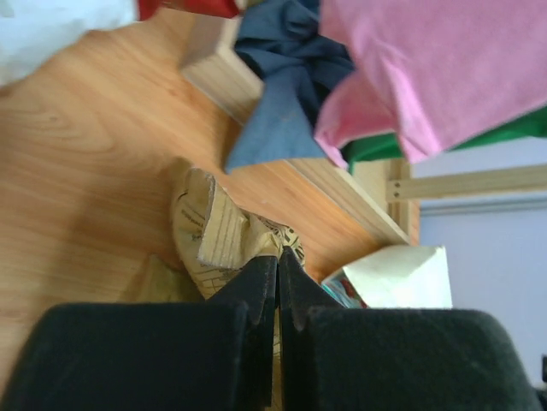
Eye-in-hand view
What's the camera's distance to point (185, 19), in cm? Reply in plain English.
From the lens, point (185, 19) is about 31 centimeters away.
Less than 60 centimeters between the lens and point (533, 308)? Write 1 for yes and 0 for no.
0
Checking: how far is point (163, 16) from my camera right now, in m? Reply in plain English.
Seen from the camera, point (163, 16) lies at a depth of 0.29 meters.
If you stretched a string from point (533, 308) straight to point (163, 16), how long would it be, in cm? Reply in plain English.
The actual distance between point (533, 308) and point (163, 16) is close to 96 centimeters.
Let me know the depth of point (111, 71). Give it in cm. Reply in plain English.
Point (111, 71) sits 25 centimeters from the camera.
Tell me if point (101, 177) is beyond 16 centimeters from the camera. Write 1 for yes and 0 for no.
1
